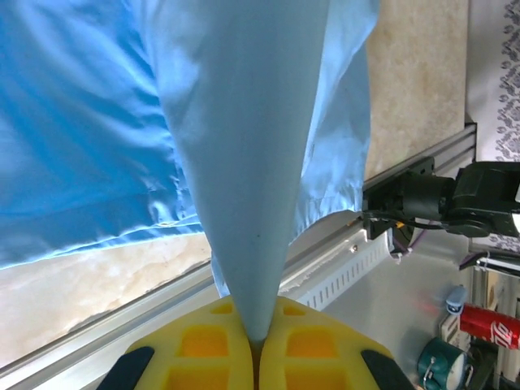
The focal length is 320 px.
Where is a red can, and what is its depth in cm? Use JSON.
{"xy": [490, 325], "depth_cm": 65.3}
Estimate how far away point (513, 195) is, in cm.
34.3
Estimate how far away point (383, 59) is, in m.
0.407
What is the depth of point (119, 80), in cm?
20.5
